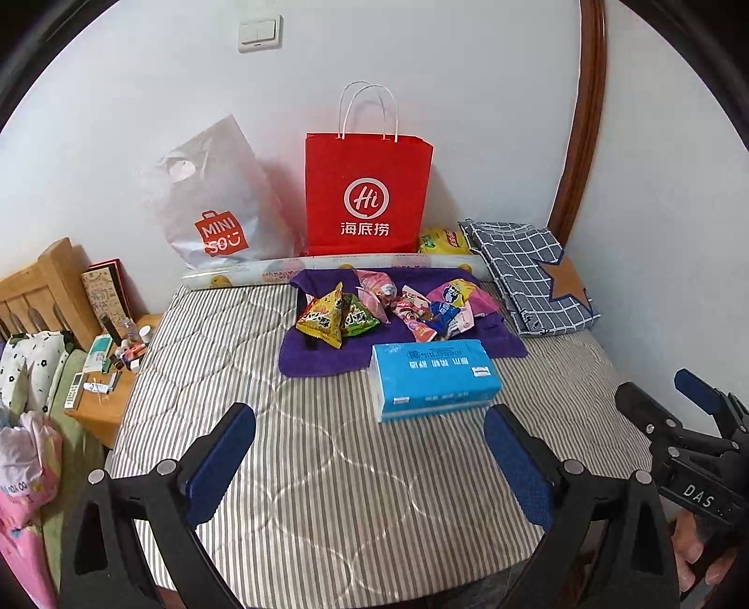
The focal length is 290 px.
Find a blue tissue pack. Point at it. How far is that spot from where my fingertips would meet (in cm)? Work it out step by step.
Where the fingertips would meet: at (369, 400), depth ≈ 13.1 cm
Blue tissue pack: at (432, 377), depth ≈ 33.0 cm
Ahead = object depth - fingertip depth = 33.0 - 13.1 = 19.9 cm
Right of the fingertips ≈ 7.3 cm
Down from the fingertips ≈ 2.6 cm
Total distance = √(ahead² + right² + down²) = √(19.9² + 7.3² + 2.6²) = 21.4 cm
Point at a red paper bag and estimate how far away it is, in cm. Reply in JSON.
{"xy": [368, 192], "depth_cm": 49.4}
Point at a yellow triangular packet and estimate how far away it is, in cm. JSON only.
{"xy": [323, 316], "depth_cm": 39.9}
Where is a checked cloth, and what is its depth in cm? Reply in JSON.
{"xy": [524, 271], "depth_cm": 56.5}
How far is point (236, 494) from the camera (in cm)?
25.6
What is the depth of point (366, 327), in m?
0.43
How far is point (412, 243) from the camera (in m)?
0.58
